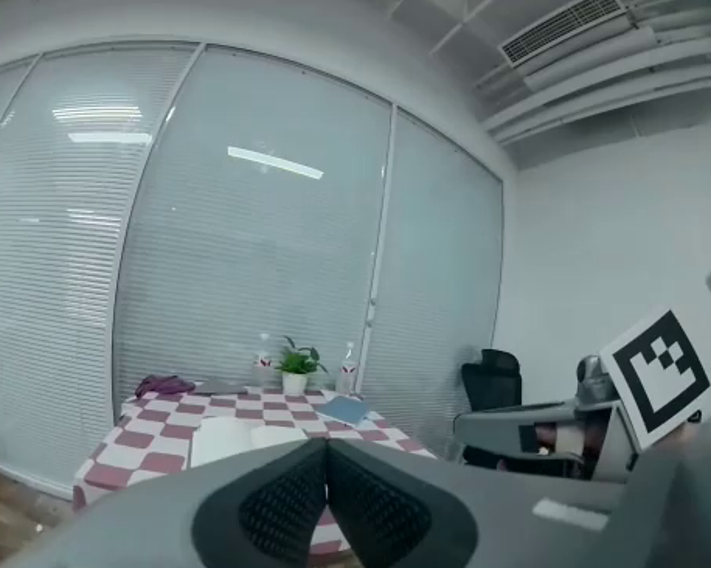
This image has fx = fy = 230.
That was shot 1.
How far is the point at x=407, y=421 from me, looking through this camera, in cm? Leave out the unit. 119.6
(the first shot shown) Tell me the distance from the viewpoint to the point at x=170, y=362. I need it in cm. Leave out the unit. 70.7
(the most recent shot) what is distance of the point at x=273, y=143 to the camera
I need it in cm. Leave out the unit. 97.3
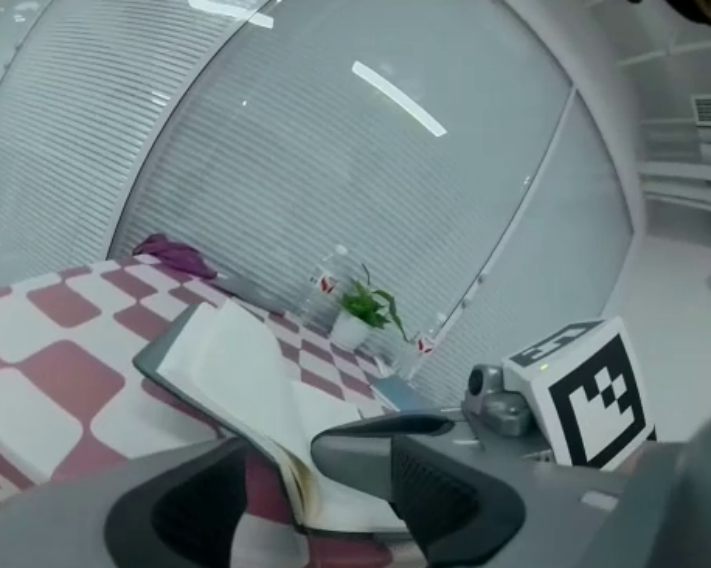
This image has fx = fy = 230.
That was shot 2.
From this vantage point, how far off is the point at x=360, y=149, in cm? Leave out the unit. 65.0
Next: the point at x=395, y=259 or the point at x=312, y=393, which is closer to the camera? point at x=312, y=393
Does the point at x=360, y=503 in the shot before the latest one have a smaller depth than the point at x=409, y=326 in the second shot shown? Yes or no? yes
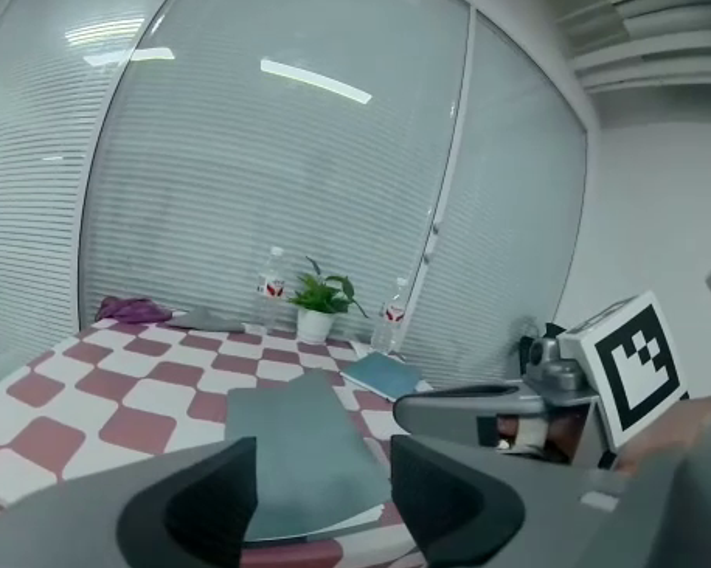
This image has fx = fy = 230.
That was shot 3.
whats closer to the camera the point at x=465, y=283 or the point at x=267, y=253 point at x=267, y=253
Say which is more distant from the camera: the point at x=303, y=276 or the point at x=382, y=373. point at x=303, y=276
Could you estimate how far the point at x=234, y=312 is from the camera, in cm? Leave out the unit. 63.0
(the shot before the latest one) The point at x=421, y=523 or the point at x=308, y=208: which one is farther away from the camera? point at x=308, y=208
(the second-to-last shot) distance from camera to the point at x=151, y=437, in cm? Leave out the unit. 11.1
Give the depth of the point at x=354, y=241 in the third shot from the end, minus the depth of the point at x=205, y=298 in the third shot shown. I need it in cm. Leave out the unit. 52.3
